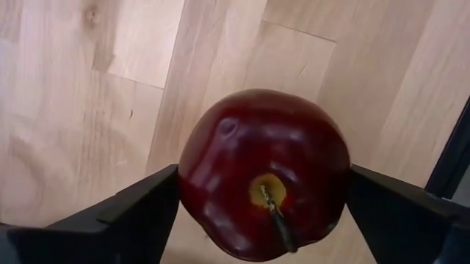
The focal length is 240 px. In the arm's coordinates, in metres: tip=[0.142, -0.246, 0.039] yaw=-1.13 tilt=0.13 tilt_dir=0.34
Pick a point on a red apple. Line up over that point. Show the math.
Red apple: pixel (263, 172)
Spot straight below the gripper: (258, 175)
Error right in the image ≈ -0.002 m
Error up in the image ≈ 0.013 m
Image right, in the arm's axes = (cos(yaw), sin(yaw)) = (cos(-1.13), sin(-1.13)) = (0.427, -0.904)
Image up, in the arm's axes = (-sin(yaw), cos(yaw)) = (0.904, 0.427)
Move = error right × image right + error up × image up = -0.002 × (0.427, -0.904) + 0.013 × (0.904, 0.427) = (0.011, 0.007) m
New position = tip + move = (0.142, -0.246) + (0.011, 0.007) = (0.153, -0.239) m
Distance to move = √(0.011² + 0.007²) = 0.013 m
Lined up already (within 0.02 m)? 0.013 < 0.02, so yes
